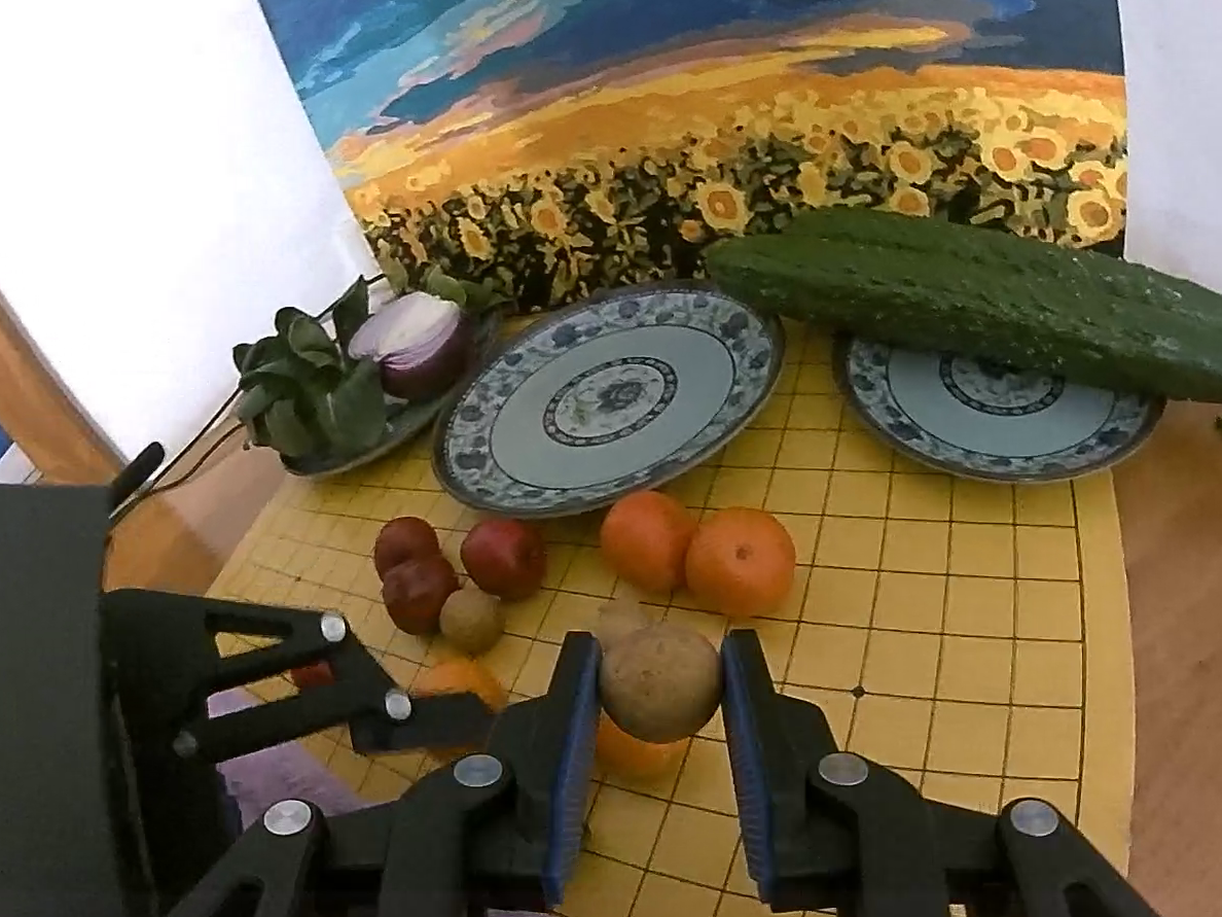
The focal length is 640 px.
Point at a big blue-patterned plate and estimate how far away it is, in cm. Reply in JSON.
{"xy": [620, 388], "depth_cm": 30.4}
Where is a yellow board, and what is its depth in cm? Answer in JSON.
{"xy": [951, 621], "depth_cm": 18.0}
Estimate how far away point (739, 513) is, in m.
0.20
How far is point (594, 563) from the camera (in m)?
0.24
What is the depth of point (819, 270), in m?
0.24
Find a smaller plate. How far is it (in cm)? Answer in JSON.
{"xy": [969, 416], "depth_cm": 22.9}
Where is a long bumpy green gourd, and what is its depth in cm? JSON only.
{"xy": [985, 305], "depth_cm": 20.6}
